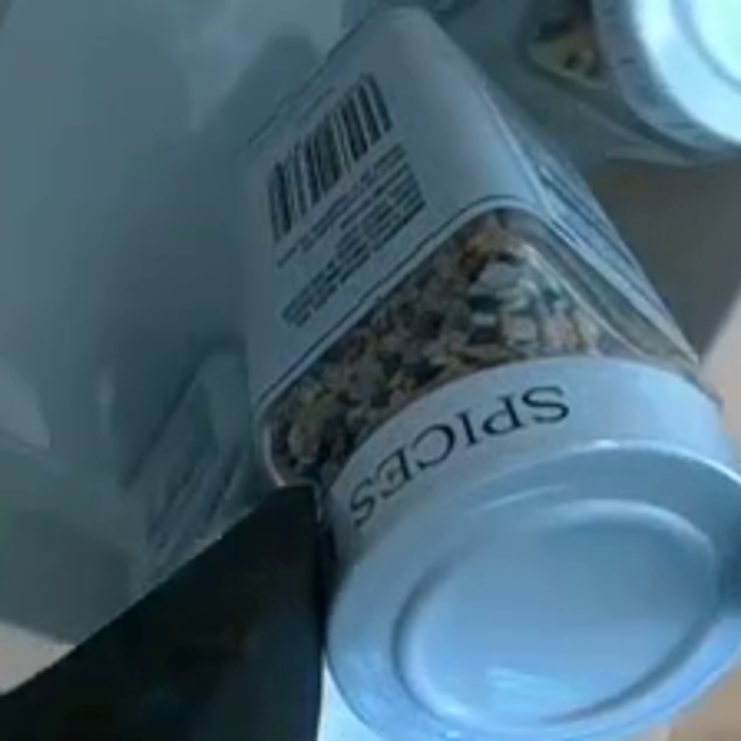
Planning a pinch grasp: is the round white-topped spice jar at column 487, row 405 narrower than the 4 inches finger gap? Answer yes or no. Yes
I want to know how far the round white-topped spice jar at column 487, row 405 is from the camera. 9.9 centimetres
